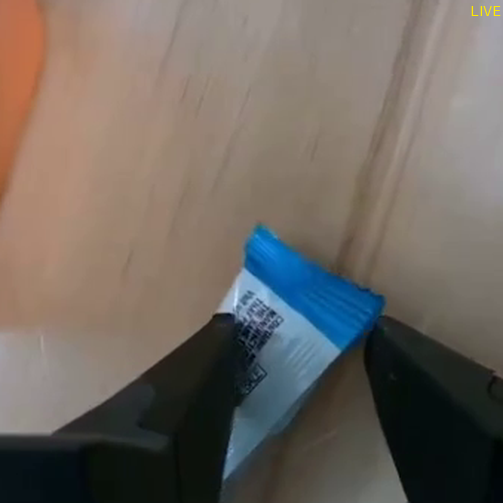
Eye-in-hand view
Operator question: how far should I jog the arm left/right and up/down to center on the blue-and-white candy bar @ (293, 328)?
left by 3 millimetres, then up by 7 millimetres

